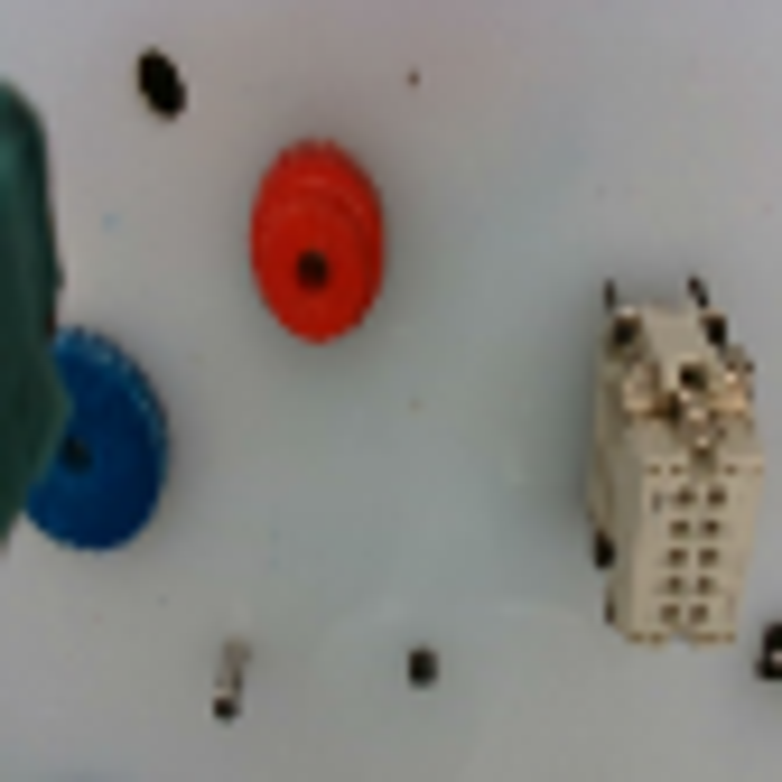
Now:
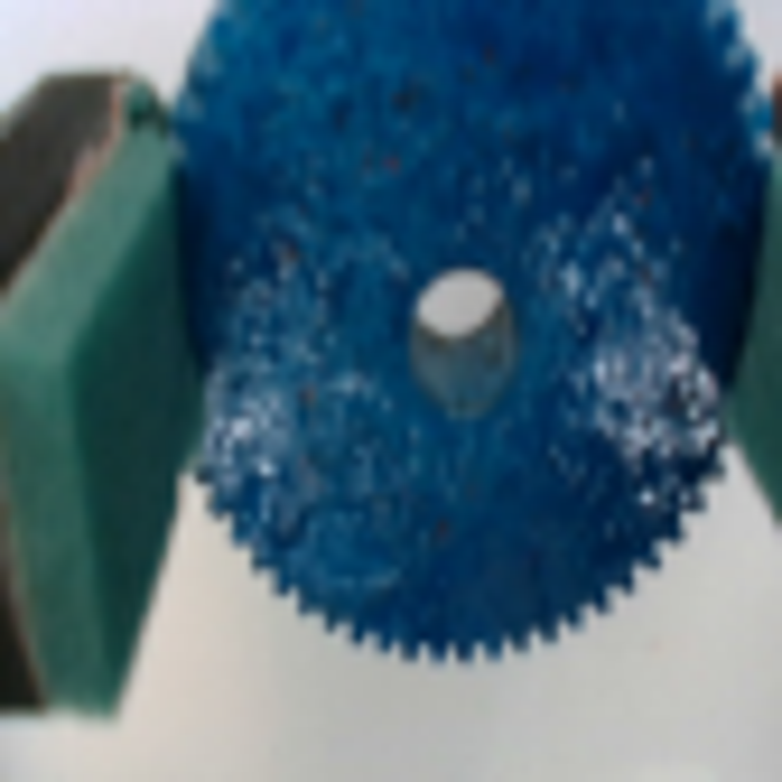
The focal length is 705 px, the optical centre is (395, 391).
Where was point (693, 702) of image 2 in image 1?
out of view
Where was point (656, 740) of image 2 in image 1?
out of view
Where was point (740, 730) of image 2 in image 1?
out of view
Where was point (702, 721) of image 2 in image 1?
out of view
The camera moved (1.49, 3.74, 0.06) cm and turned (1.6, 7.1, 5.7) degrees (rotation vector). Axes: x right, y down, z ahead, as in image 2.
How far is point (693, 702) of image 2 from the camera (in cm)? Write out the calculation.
Same point in image 1: out of view, so can't triangulate
Depth ≈ 22.8 cm
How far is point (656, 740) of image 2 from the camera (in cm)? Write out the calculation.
Same point in image 1: out of view, so can't triangulate
Depth ≈ 23.1 cm
